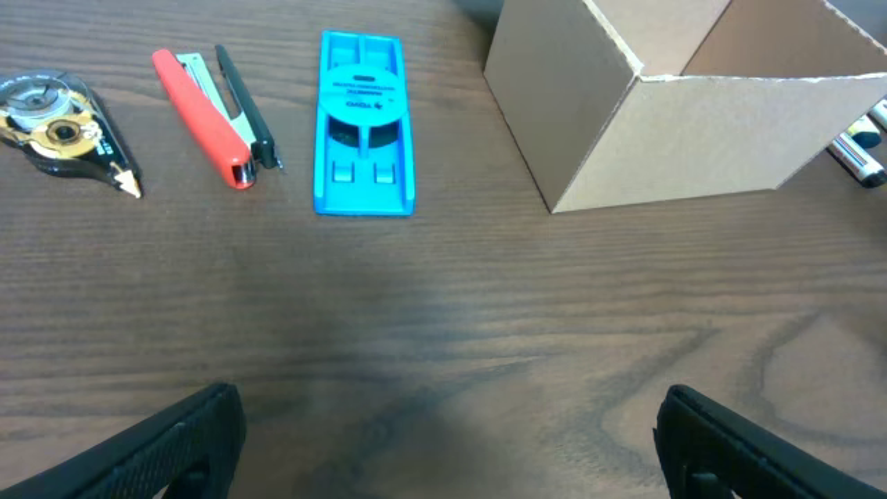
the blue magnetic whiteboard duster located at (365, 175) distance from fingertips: 0.178 meters
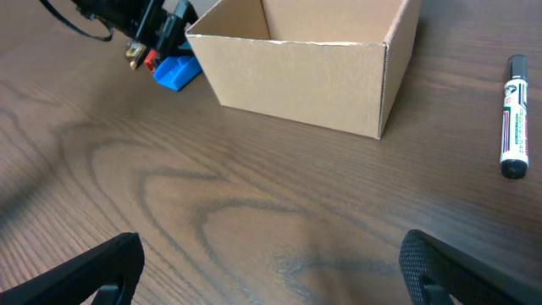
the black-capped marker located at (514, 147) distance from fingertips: 0.217 meters
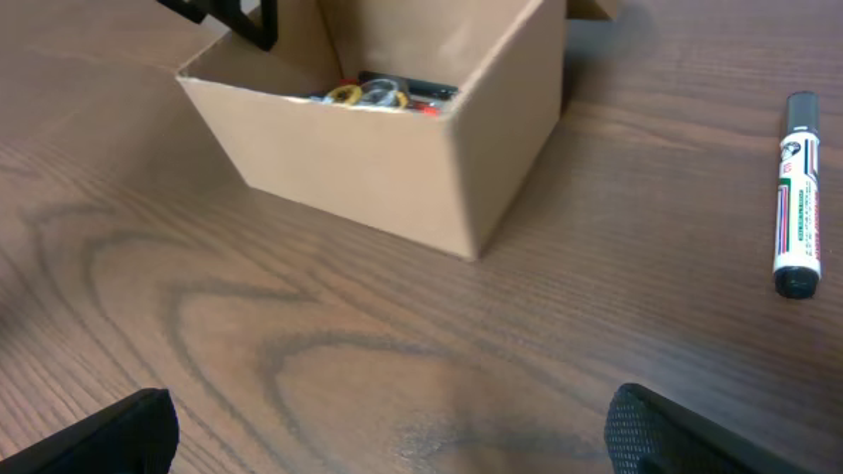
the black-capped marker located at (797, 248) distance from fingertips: 0.217 meters
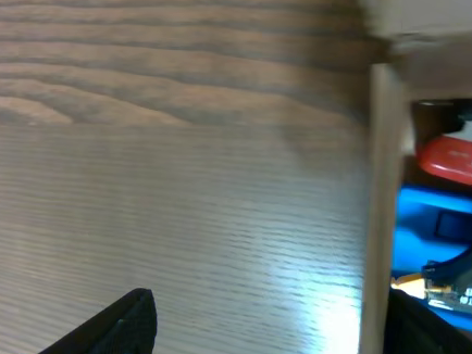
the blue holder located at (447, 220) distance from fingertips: 0.091 meters
